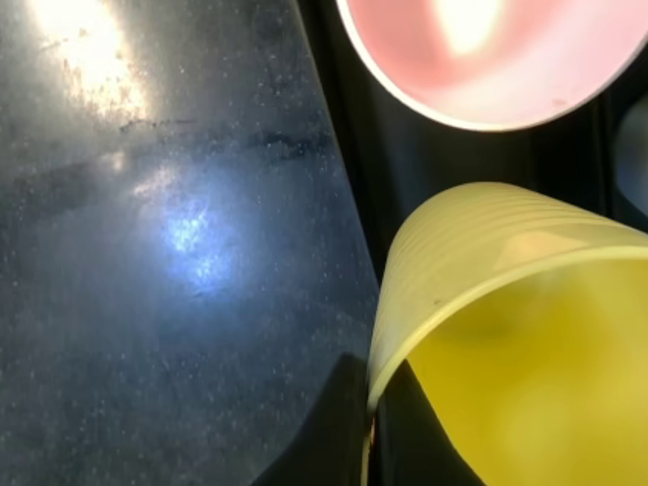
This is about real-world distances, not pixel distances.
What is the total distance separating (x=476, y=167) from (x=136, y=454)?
0.226m

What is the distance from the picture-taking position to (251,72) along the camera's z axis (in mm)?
211

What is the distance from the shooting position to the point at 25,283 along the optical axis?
0.234 meters

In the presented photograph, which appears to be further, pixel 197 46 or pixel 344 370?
pixel 197 46

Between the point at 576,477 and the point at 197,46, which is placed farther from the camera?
the point at 197,46

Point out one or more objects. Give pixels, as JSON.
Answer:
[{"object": "pink cup", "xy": [508, 29]}]

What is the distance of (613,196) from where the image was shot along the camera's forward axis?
8.13 inches

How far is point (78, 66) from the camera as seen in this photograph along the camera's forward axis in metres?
0.206

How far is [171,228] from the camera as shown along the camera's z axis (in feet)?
0.756

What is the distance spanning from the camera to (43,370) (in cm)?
24.6

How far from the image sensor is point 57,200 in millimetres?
223

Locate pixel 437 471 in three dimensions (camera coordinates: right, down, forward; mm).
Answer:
(15, 30, 64)

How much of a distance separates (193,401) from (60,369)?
0.065 meters

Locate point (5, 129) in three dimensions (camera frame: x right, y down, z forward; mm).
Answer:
(-134, -48, 213)

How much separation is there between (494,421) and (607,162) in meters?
0.126

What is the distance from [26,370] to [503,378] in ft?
0.723

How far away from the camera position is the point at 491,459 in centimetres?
13.6

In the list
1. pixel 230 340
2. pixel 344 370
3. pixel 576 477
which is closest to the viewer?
pixel 344 370
